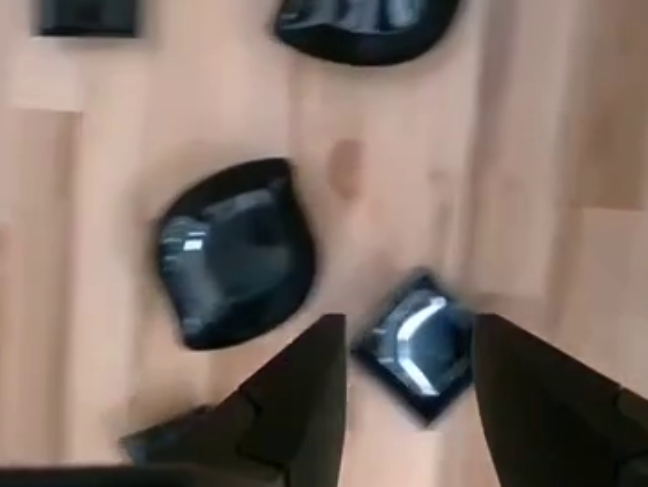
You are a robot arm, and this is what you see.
The real-world width of the glossy black mini plate at 412,346 is close to 62 mm.
In this image, the depth of the glossy black mini plate at 412,346 is roughly 313 mm.
